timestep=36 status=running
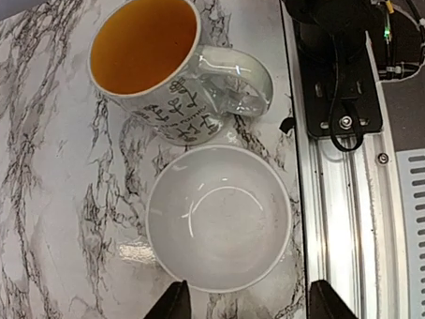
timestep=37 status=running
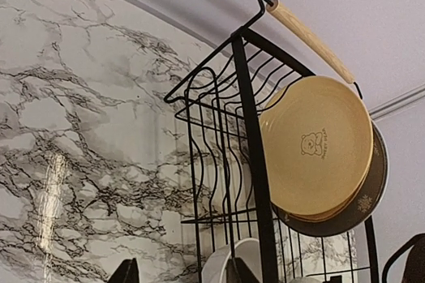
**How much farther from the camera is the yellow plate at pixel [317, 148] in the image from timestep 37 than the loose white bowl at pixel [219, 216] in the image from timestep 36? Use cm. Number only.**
8.3

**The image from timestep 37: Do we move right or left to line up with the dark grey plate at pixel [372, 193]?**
right

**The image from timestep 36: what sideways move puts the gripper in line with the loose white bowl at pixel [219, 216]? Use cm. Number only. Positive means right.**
-2.5

